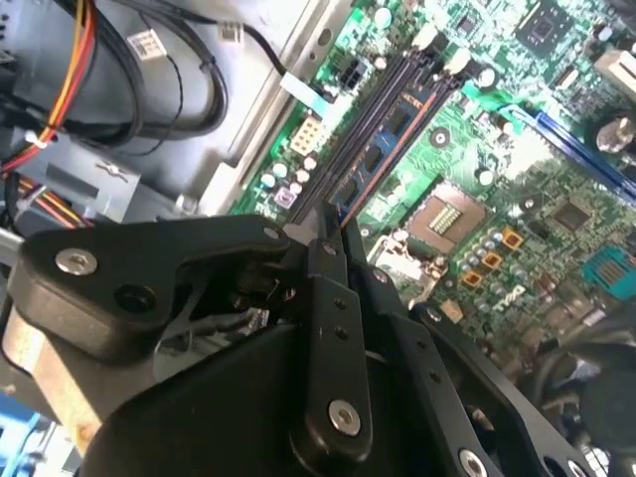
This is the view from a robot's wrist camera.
The surface at (382, 71): more than 8.9 cm from the lens or not? Return a boolean.
True
Find the distance between the surface at (212, 28) and the camera. Tell me briefly.
About 21.4 cm from the camera.
The surface at (621, 196) — depth? Tell me briefly.
I'd say 24.1 cm.
Any idea how far the surface at (382, 71) is from the surface at (606, 166)? Tell me briefly.
It comes to 14.2 cm.
i need the depth for the surface at (606, 166)
Tell me briefly.
22.6 cm.
Please estimate how far the surface at (612, 418) lies from the surface at (212, 28). Tell me briefly.
The distance is about 29.7 cm.
Find the distance between the surface at (238, 25) and the camera. Tell me briefly.
Close to 20.0 cm.
